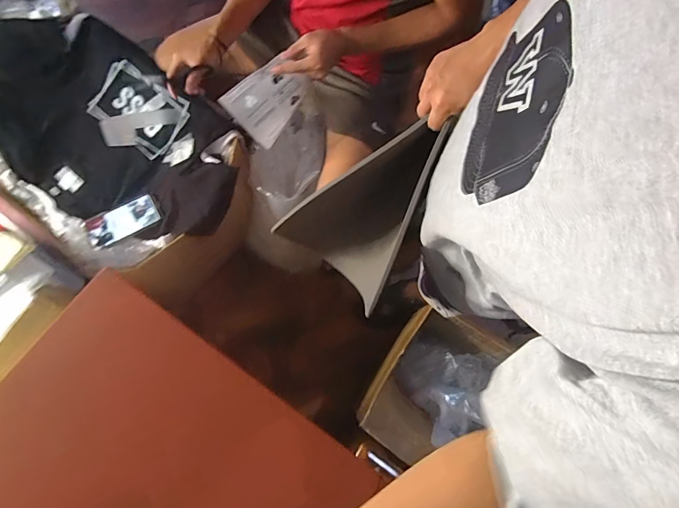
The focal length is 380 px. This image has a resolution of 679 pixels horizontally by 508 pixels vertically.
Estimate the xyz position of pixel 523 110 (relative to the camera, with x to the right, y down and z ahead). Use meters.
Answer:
(0.133, -0.104, 0.277)

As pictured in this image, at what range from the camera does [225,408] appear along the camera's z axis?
17.55 inches

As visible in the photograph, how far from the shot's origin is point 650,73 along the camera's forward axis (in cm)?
17.9

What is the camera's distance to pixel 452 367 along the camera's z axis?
1.029 metres

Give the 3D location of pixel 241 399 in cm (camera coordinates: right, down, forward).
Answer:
(-11.6, 17.2, 45.2)

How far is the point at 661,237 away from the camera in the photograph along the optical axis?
170 millimetres

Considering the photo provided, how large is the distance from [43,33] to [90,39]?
0.119 metres

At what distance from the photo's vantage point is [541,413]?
0.806 feet

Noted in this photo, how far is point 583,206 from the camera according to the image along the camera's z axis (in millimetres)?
206

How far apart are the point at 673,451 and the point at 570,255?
9.9 cm

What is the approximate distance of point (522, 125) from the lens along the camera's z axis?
27.4cm

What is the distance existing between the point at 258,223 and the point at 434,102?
0.658m

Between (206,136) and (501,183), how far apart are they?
82.3cm

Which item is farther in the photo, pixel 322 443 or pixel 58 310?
pixel 58 310

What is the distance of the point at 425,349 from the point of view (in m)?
1.138

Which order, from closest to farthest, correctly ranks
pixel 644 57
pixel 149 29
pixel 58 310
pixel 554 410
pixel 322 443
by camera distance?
pixel 644 57 < pixel 554 410 < pixel 322 443 < pixel 58 310 < pixel 149 29

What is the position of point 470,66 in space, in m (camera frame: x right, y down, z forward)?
(0.161, -0.231, 0.471)

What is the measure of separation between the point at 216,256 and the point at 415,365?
685 millimetres

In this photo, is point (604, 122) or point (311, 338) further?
point (311, 338)

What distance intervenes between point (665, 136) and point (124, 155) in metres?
1.068

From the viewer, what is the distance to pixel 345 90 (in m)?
0.915

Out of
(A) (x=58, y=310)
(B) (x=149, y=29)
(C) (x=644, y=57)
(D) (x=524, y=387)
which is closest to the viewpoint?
(C) (x=644, y=57)

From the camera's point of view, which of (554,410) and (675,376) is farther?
(554,410)
